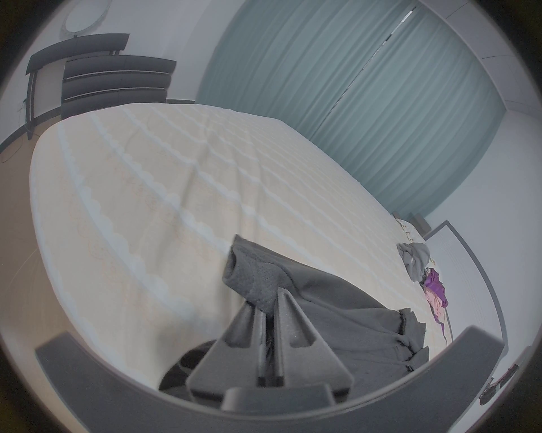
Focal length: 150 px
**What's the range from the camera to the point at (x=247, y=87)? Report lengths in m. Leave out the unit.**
1.310

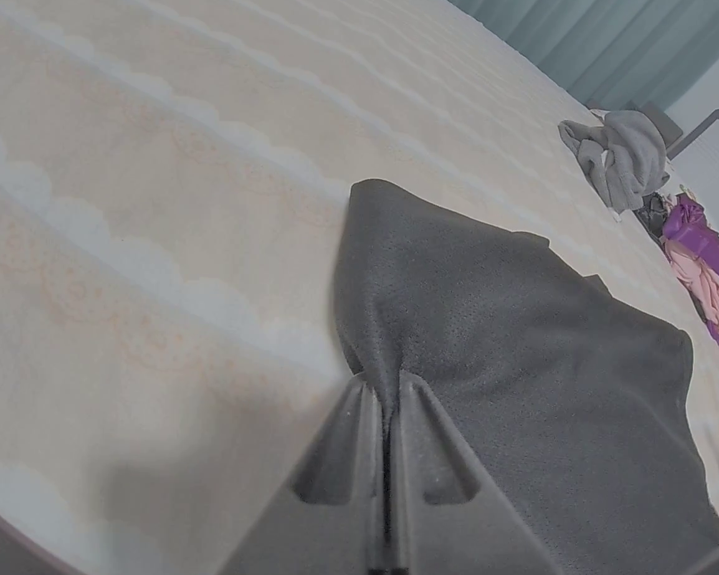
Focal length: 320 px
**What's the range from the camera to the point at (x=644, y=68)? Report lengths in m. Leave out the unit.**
0.956

